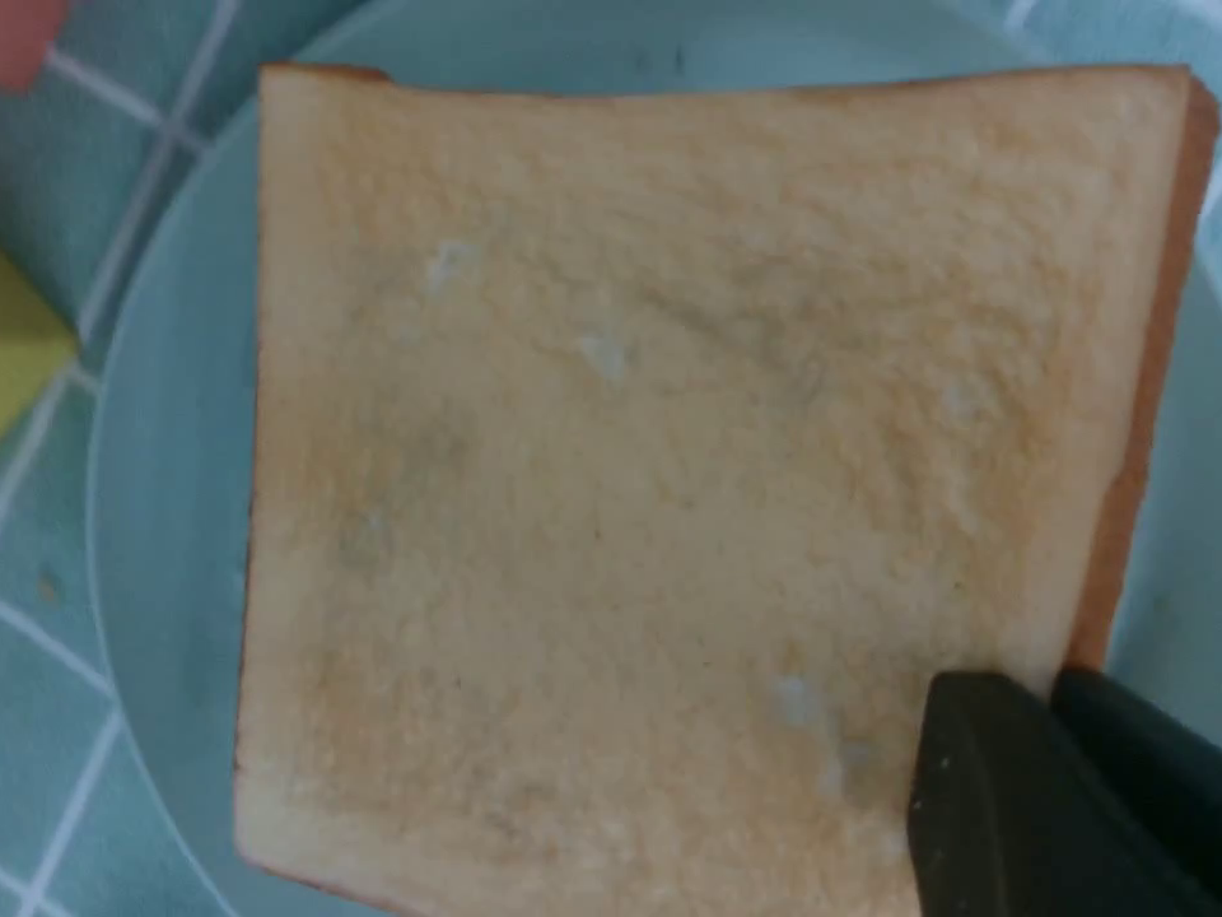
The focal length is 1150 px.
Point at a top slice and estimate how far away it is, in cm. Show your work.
Position in the image: (712, 361)
Edges: (255, 492), (1142, 492)
Apparent span = 1142 - 255 = 887 px
True span ≈ 9.1 cm
Depth = focal length * true span / apparent span = 1150 * 9.1 / 887 = 11.8 cm
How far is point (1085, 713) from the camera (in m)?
0.101
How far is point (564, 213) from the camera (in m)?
0.116
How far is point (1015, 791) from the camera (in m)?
0.092
